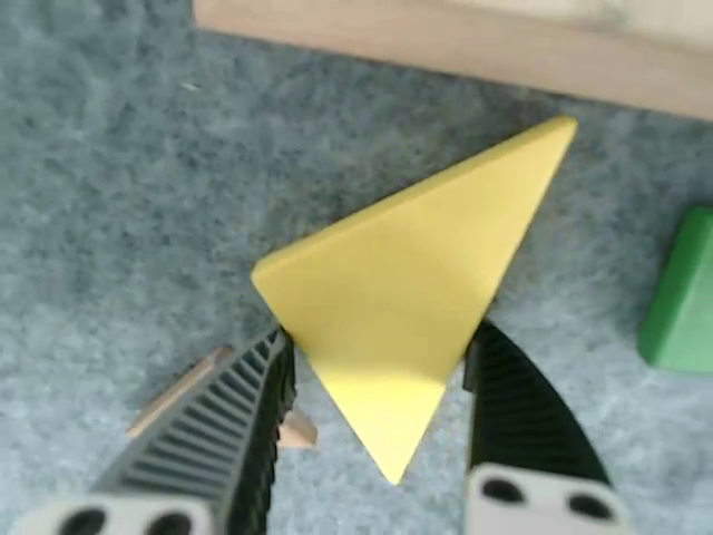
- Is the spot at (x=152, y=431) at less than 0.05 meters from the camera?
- no
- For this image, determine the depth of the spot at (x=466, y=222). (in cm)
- 11.2 centimeters
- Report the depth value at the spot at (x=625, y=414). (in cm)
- 14.3 centimeters
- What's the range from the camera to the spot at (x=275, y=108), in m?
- 0.109 meters
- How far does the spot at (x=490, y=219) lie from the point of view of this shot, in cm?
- 11.2 centimeters
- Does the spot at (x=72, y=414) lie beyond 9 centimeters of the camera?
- yes
